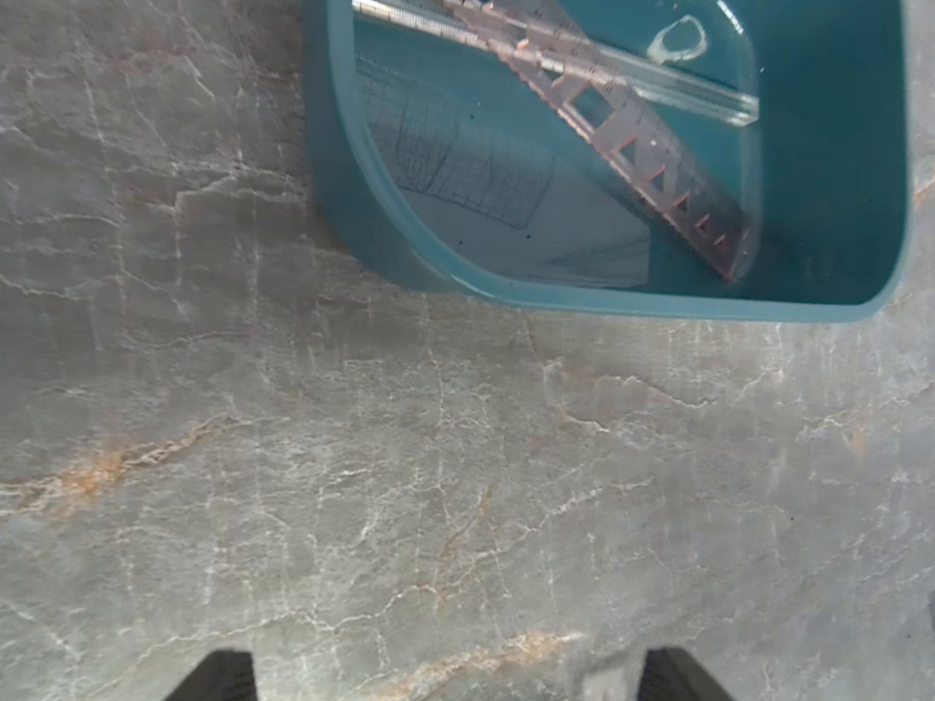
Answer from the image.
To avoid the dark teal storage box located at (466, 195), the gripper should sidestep left.
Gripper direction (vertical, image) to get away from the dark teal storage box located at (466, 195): down.
